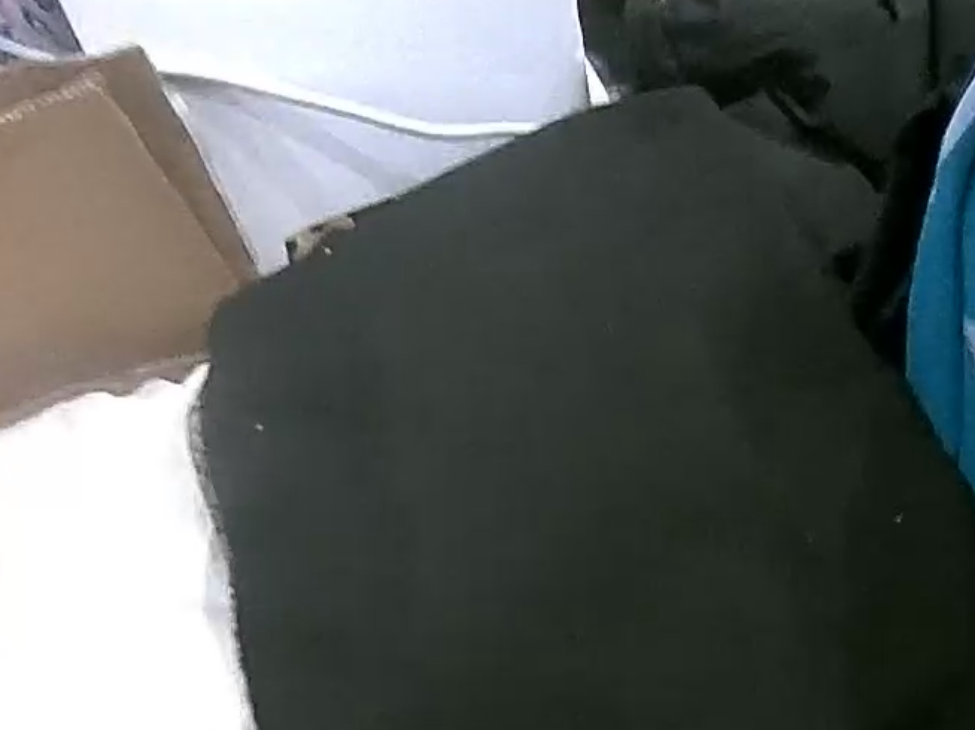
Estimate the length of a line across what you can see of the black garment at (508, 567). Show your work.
Real span ≈ 26.2 cm
Edges: (249, 682), (906, 391)
Span in pixels = sqrt((906 - 249)^2 + (682 - 391)^2) = 719 px
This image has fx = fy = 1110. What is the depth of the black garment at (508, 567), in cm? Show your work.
Depth = focal length * real span / span in pixels = 1110 * 26.2 / 719 = 40.4 cm
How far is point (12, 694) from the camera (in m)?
0.530
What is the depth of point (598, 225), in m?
0.444
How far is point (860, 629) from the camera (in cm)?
35.7
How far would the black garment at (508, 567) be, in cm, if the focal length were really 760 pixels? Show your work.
Depth = focal length * real span / span in pixels = 760 * 26.2 / 719 = 27.7 cm
